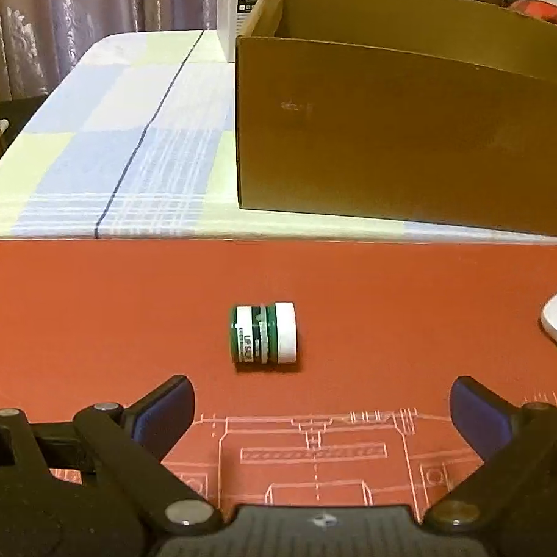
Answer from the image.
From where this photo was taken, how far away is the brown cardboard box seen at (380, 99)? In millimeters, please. About 256 mm
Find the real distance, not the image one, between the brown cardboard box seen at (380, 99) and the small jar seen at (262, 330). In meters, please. About 0.150 m
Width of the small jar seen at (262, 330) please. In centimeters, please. About 3.2 cm
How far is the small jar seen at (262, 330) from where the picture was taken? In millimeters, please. About 220 mm
